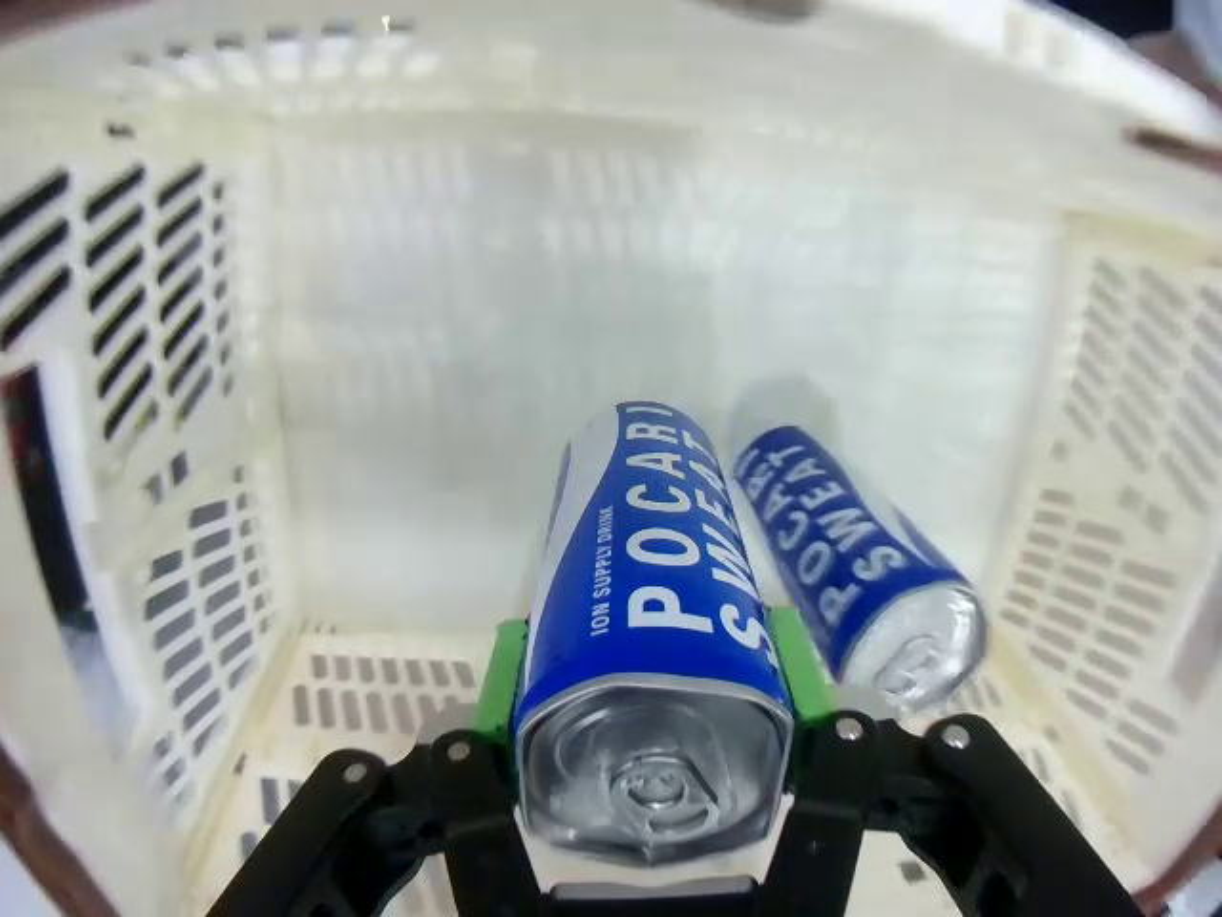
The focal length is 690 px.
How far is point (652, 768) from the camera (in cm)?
10.2
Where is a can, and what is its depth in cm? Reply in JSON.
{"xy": [898, 625], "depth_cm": 18.3}
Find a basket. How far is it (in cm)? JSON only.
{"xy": [337, 256], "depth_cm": 25.2}
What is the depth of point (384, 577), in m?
0.310
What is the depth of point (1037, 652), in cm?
29.3
